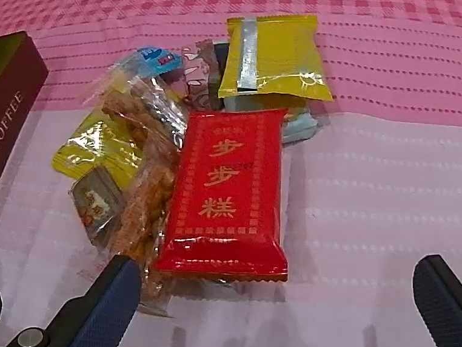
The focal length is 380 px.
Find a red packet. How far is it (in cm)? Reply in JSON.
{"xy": [223, 219], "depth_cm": 17.4}
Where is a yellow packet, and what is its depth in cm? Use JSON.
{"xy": [273, 57], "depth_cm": 25.0}
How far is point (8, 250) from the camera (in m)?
0.208
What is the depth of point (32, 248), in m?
0.210
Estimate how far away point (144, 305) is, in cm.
18.0
